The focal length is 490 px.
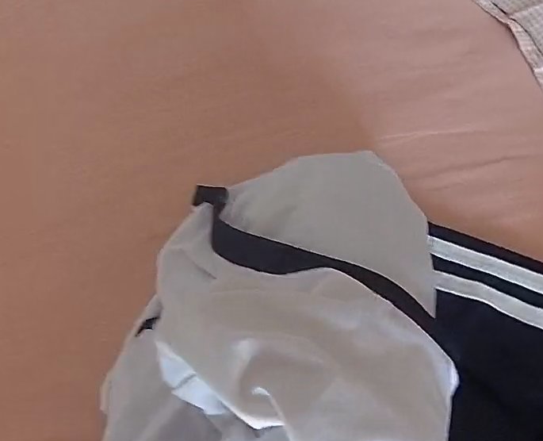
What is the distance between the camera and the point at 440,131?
30.5 cm

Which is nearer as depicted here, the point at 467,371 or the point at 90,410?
the point at 467,371

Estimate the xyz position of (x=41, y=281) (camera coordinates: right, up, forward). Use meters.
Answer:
(-0.153, -0.034, 0.297)

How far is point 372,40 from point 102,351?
0.952 feet

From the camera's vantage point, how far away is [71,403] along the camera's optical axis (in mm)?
253

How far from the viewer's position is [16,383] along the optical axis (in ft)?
0.87

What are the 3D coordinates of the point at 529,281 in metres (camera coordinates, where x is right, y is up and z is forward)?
(0.135, -0.028, 0.228)

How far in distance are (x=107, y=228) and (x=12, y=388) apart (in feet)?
0.39

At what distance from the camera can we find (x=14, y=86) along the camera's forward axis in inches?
16.00

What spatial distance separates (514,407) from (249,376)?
0.442 feet

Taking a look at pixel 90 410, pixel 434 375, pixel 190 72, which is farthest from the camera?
pixel 190 72

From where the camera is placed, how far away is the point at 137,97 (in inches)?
14.23

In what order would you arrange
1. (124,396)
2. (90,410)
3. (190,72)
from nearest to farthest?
(124,396) → (90,410) → (190,72)

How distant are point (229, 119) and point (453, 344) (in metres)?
0.21

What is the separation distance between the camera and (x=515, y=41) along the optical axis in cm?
33.5

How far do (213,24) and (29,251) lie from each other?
0.759ft

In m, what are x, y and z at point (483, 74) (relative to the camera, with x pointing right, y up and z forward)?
(0.151, 0.115, 0.327)

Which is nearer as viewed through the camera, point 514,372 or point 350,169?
point 514,372

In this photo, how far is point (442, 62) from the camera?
336 mm

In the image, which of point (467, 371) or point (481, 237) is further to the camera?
point (481, 237)

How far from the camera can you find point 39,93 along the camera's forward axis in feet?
1.29

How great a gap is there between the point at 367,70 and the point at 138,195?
0.596 ft

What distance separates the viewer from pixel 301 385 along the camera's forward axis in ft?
0.49
